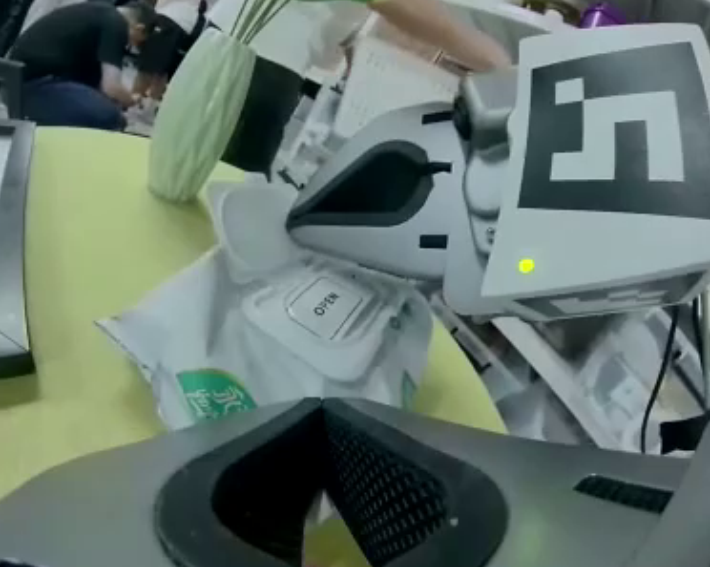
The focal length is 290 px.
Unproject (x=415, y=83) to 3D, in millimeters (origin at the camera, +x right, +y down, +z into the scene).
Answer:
(246, -741, 935)

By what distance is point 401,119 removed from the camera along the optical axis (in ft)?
0.465

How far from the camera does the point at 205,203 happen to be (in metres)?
0.221

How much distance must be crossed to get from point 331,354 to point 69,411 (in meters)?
0.111

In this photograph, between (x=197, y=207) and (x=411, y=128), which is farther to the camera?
(x=197, y=207)

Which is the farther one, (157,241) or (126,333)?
(157,241)

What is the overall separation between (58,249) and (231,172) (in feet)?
0.760

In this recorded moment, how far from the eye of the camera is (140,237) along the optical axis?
0.148 meters

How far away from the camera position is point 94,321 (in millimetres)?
98

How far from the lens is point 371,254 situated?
0.146 meters

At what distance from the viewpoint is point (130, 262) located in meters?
0.132

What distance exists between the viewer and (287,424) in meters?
0.087

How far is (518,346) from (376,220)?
868 millimetres

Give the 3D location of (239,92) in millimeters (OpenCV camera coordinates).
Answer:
(-76, -130, 161)

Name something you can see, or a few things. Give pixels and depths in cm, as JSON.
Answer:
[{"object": "pale green vase", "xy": [193, 115], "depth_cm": 15.1}]

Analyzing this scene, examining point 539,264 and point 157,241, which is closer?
point 539,264

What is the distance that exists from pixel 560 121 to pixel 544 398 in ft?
3.557

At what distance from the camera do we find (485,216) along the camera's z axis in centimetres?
10.8
